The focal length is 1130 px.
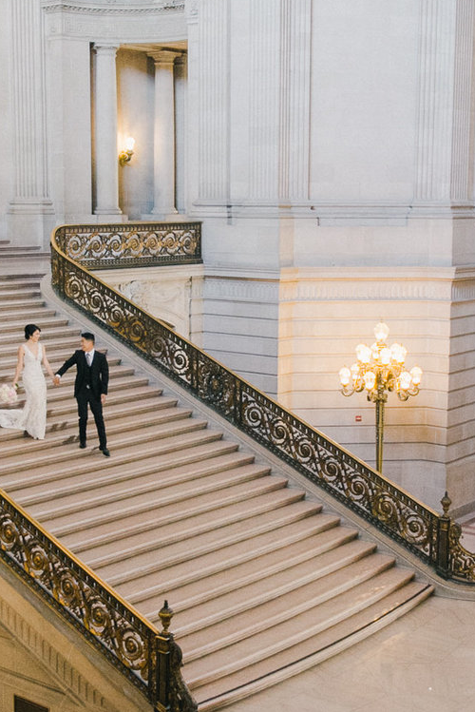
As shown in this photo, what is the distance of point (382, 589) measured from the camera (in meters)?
11.3

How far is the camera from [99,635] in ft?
28.1

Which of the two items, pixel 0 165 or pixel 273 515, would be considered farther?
pixel 0 165

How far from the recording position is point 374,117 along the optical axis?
16.3m

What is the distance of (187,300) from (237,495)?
5085 millimetres

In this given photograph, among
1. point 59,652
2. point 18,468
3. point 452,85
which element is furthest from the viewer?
point 452,85

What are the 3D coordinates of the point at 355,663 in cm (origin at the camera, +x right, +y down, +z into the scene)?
(104, 271, 997)

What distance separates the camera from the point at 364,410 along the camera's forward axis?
54.2ft

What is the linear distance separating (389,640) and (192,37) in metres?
10.0

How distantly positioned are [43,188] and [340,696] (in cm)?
1205

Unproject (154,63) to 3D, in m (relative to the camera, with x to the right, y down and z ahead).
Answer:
(-1.50, -5.27, 20.53)

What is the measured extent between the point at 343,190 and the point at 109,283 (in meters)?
3.72

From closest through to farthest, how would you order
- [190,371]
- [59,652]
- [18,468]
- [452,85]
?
[59,652]
[18,468]
[190,371]
[452,85]

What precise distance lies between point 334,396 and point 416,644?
6341mm

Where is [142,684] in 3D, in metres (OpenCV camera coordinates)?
(-0.70, 2.45, 8.37)

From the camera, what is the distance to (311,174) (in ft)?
53.3

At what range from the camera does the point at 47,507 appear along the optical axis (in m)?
10.7

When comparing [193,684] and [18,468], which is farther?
[18,468]

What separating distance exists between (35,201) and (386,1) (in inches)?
260

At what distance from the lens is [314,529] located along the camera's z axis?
39.3 ft

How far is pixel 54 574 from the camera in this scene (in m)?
8.79

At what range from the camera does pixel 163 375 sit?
45.4ft
